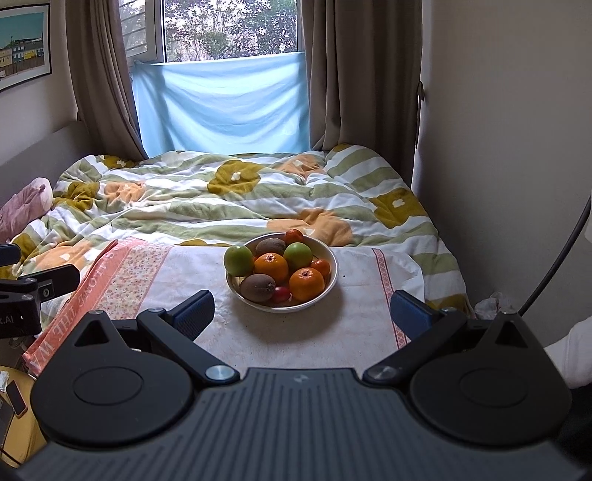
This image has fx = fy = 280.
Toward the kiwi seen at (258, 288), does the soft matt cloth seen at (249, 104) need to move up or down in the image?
Down.
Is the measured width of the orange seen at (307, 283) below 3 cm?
Nope.
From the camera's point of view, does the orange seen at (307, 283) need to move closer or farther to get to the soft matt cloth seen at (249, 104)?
Farther.
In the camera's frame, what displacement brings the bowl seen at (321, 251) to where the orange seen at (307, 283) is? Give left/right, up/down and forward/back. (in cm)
Left by 3.0 cm, down by 4.2 cm, back by 9.7 cm.
